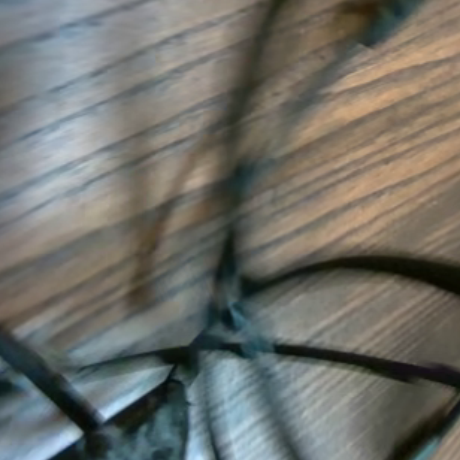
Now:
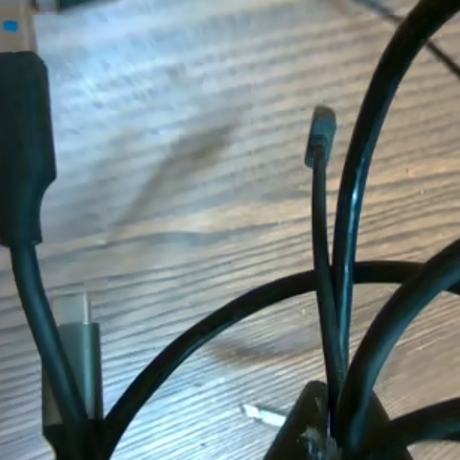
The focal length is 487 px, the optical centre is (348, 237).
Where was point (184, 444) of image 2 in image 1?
out of view
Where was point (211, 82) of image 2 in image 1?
out of view
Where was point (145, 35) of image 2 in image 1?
out of view
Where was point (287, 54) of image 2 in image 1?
out of view
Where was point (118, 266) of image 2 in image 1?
out of view
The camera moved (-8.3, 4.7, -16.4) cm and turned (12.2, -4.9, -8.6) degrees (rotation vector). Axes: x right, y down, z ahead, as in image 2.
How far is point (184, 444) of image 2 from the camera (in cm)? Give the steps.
Match in image 1: out of view, so can't triangulate
Depth by eye ≈ 23.3 cm
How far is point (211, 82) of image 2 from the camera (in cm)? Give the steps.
Match in image 1: out of view, so can't triangulate
Depth by eye ≈ 20.5 cm
